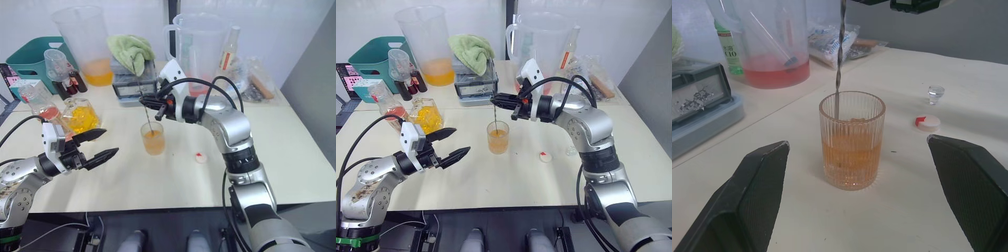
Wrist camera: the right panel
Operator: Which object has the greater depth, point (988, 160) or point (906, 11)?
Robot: point (906, 11)
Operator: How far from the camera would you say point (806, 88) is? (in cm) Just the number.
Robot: 45.9
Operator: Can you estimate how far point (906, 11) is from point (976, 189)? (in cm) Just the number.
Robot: 18.4
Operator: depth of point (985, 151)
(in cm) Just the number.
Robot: 7.3
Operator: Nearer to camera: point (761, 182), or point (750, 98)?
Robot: point (761, 182)
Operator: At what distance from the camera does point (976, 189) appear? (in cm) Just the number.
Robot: 6.7
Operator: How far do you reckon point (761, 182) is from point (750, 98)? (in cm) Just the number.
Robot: 39.6
